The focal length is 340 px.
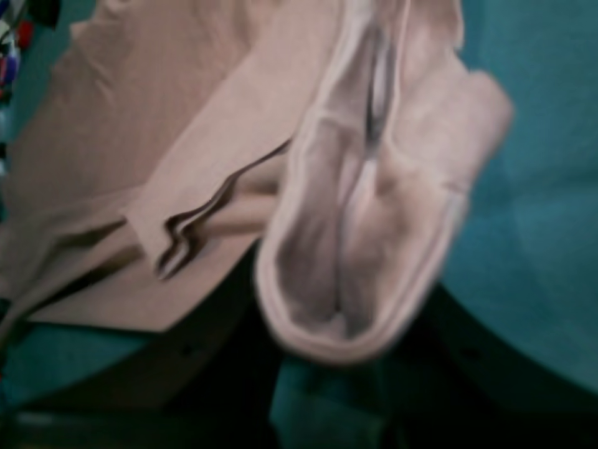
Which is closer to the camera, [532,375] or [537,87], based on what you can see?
[532,375]

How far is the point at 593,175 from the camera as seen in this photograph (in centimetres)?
10.6

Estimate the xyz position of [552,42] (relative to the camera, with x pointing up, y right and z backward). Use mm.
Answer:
(66, 91, -114)

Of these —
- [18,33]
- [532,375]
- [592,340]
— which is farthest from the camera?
[18,33]

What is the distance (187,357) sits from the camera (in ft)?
0.189

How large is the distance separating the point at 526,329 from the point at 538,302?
11 mm

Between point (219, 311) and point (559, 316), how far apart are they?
11.5 centimetres

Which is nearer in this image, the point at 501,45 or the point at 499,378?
the point at 499,378

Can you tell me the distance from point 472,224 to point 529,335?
45 millimetres

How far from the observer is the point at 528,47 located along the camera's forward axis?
118 mm

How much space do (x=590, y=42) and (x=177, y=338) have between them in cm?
15.3

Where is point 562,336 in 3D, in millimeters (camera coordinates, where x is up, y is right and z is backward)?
(-39, 92, -110)

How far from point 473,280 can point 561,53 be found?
8.8cm

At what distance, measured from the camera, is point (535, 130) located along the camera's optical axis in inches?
4.58

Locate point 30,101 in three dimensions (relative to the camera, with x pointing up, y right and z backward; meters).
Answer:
(0.195, -0.424, -0.581)

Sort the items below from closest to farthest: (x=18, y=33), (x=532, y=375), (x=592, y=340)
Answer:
(x=532, y=375) < (x=592, y=340) < (x=18, y=33)

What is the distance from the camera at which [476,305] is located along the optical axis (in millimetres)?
127

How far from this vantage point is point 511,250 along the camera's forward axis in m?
0.120

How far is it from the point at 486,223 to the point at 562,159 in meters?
0.033

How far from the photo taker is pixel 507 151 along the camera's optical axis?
0.400ft

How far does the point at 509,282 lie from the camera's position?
0.120m

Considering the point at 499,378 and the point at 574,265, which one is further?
the point at 574,265

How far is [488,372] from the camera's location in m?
0.052
